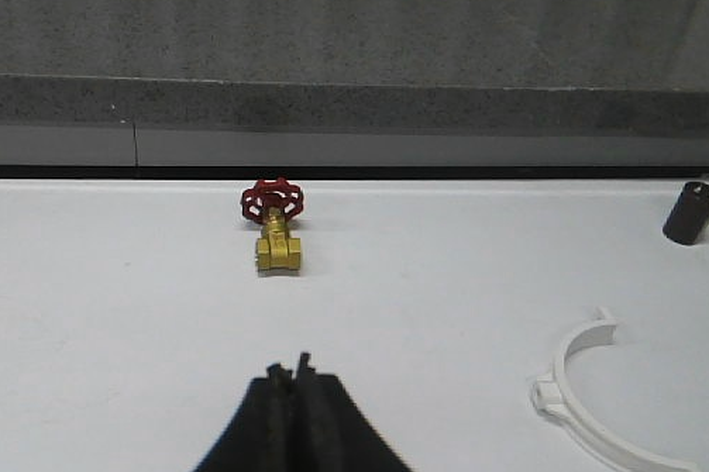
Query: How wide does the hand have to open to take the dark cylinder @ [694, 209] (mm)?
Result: 29 mm
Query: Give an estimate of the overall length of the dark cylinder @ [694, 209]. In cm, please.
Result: 5.1 cm
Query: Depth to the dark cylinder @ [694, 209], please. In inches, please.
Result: 22.6 in
